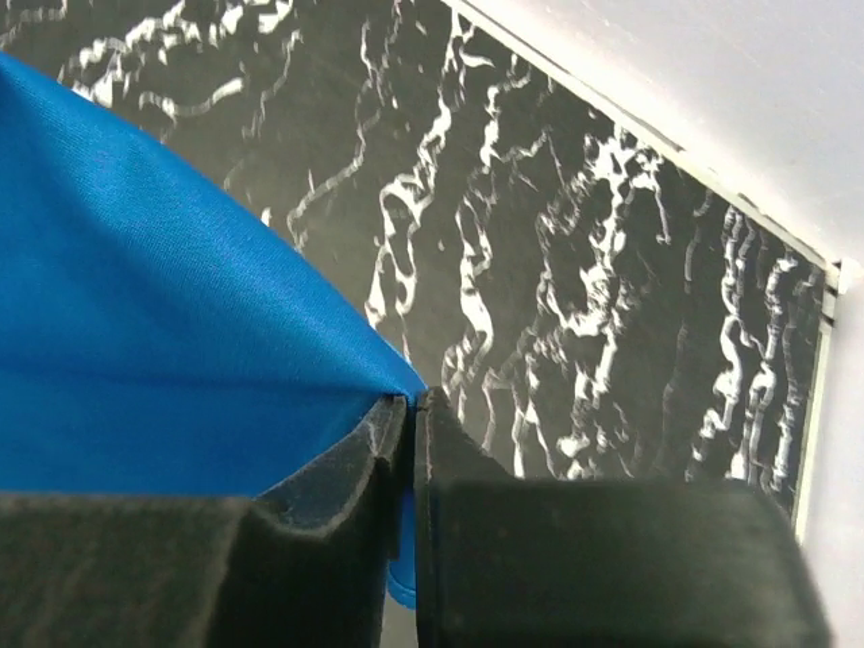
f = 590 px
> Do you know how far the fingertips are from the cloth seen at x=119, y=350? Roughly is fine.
Close to 81 mm.
